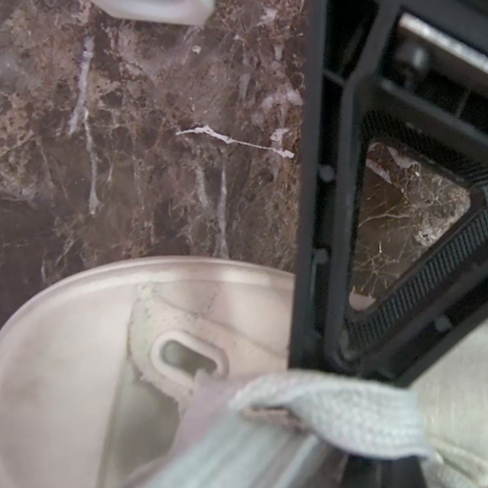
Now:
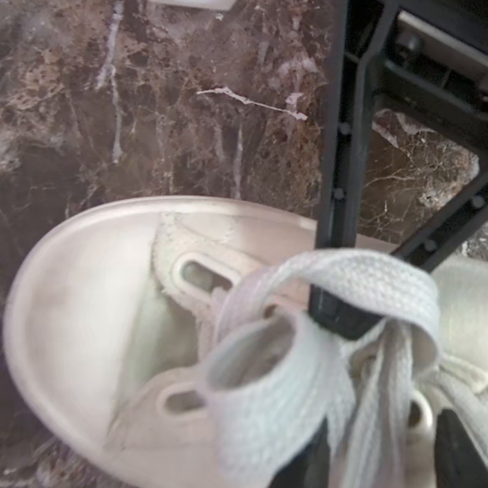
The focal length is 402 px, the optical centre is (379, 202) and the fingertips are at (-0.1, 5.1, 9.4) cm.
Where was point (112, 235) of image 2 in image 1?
[86, 315]
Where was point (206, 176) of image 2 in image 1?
[189, 223]
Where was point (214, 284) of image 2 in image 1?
[197, 365]
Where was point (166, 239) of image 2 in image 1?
[143, 317]
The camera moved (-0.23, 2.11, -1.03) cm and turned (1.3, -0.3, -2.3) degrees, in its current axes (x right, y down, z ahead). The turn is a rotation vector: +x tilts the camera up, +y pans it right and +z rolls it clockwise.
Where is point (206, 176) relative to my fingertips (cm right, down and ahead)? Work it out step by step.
In image 1: (189, 223)
Lens distortion: small
Without the rotation = (189, 223) rotated by (-1.3, 0.3, 2.3) degrees = (190, 224)
Parallax in y = 224 - 176 = 48 px
Pixels from centre = 224 - 202 = 22 px
Depth = (focal length * move down - pixels from centre * move ahead) / parallax = (402 * 2.11 - 22 * (-1.03)) / 48 = (848.22 - (-22.66)) / 48 = 870.88 / 48 = 18.1 cm
Right of the camera = (x - centre x) * depth / focal length = (206 - 379) * 18.1 / 402 = -7.8 cm
Down from the camera = (y - centre y) * depth / focal length = (176 - 202) * 18.1 / 402 = -1.2 cm
From the fingertips = (right, down, depth) - fingertips = (-7.8, -1.2, 18.1) - (-0.1, 5.1, 9.4) = (-7.7, -6.3, 8.7) cm
Between the fingers? no
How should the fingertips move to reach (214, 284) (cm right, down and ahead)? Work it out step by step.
In image 1: (197, 365)
Lens distortion: small
Without the rotation = (197, 365) rotated by (-1.3, 0.3, 2.3) degrees = (191, 368)
Parallax in y = 368 - 284 = 84 px
Pixels from centre = 368 - 202 = 166 px
Depth = (focal length * move down - pixels from centre * move ahead) / parallax = (402 * 2.11 - 166 * (-1.03)) / 84 = (848.22 - (-170.98)) / 84 = 1019.2 / 84 = 12.1 cm
Right of the camera ≈ -5.0 cm
Down from the camera ≈ 2.3 cm
From the fingertips = (right, down, depth) - fingertips = (-5.0, 2.3, 12.1) - (-0.1, 5.1, 9.4) = (-4.9, -2.8, 2.7) cm
Between the fingers? no
